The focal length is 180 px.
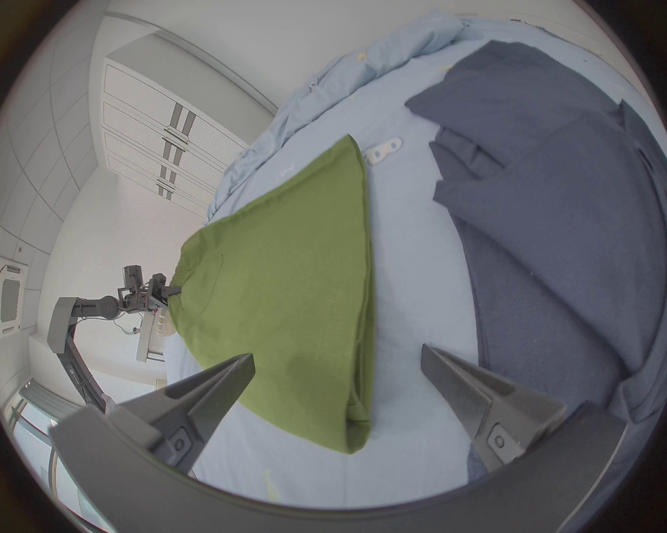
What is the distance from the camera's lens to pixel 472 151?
3.66 inches

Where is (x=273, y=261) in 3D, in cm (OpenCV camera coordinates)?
(-6.0, -0.6, 17.9)

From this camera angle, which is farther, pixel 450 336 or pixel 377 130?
pixel 377 130

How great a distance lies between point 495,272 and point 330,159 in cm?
19.0

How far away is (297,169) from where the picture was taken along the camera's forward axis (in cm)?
29.6

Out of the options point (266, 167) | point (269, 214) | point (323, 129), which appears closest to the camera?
point (269, 214)

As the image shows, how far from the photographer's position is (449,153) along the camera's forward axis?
109 mm

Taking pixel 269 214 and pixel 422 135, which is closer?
pixel 422 135

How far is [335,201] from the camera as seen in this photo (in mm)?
166

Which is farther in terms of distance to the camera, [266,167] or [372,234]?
[266,167]

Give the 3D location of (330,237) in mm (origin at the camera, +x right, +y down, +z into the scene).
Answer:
(-2, -25, 148)

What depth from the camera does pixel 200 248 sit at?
0.362 m

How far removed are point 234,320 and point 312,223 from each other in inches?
5.27

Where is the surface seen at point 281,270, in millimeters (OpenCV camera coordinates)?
(-48, 3, 165)

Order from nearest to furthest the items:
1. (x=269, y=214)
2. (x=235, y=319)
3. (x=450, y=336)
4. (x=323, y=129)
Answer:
(x=450, y=336)
(x=235, y=319)
(x=269, y=214)
(x=323, y=129)

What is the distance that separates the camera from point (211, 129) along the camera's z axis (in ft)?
2.988

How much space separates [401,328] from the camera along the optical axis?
94mm

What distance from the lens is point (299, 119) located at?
0.418 metres

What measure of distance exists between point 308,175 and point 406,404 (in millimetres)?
245

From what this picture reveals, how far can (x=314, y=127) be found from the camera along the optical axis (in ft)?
1.190

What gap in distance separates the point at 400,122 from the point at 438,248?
0.561 ft

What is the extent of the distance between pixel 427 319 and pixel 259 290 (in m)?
0.151

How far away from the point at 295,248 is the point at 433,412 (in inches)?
6.29
